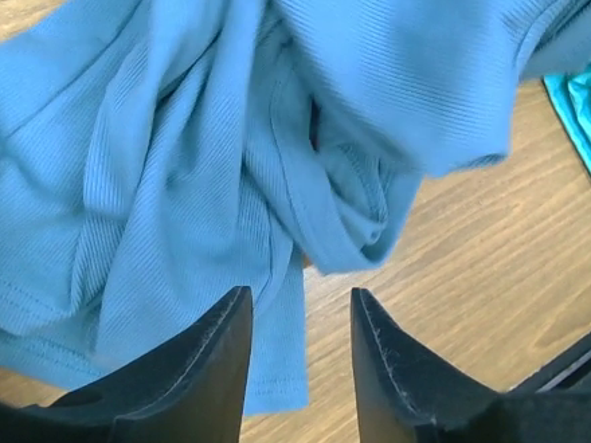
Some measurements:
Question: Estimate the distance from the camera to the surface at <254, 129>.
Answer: Around 228 mm.

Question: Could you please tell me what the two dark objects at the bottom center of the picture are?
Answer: Black gripper fingers

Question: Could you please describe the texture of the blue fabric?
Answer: The blue fabric has a fine ribbed texture with thin parallel lines.

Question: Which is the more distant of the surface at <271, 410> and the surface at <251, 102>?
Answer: The surface at <271, 410>.

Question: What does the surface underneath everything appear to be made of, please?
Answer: Light brown wood or wood-look material

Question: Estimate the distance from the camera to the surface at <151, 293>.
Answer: Around 218 mm.

